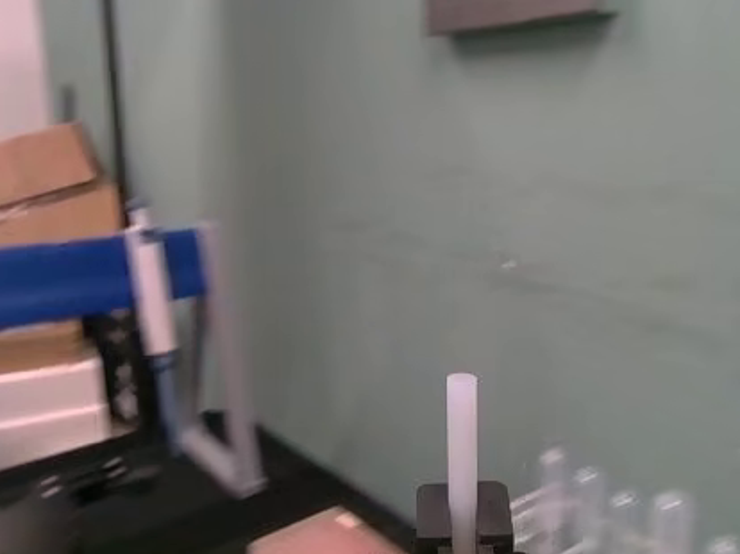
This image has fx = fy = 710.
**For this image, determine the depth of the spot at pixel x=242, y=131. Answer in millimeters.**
1415 millimeters

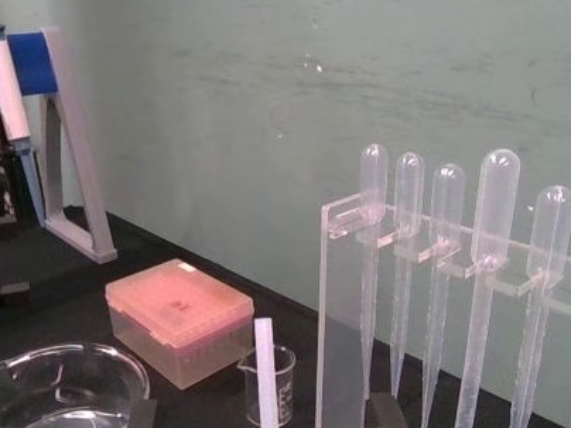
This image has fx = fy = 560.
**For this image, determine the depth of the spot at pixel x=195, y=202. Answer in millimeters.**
1156 millimeters

